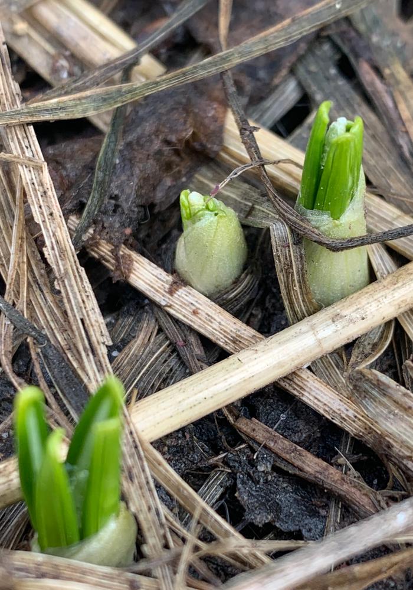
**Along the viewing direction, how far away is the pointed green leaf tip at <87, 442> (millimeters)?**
152 mm.

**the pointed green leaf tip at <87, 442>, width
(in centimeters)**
0.9 cm.

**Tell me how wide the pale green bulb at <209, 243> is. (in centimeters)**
1.6 cm.

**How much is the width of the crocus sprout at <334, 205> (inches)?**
0.6 in.

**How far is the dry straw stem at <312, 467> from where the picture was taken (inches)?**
7.0 in.

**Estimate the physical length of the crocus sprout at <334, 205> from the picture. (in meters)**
0.043 m.

